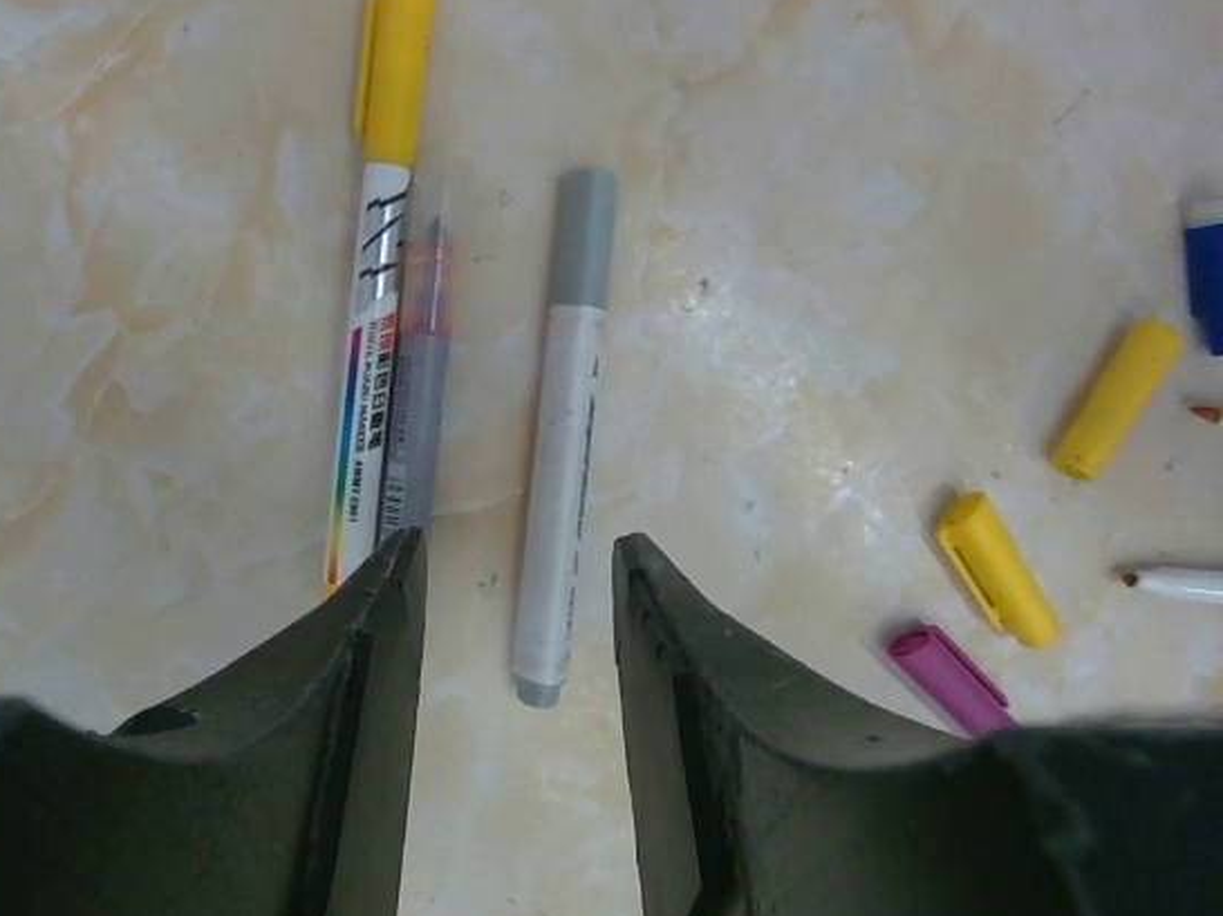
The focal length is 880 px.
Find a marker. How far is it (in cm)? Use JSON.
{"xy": [587, 187], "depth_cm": 19.3}
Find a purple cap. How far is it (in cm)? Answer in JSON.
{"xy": [926, 655], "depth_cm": 21.2}
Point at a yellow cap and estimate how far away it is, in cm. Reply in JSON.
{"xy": [399, 5], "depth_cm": 18.4}
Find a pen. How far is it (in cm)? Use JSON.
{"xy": [1181, 583], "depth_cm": 22.3}
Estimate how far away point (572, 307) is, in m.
0.195
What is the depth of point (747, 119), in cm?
20.6
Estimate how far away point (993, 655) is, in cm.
22.6
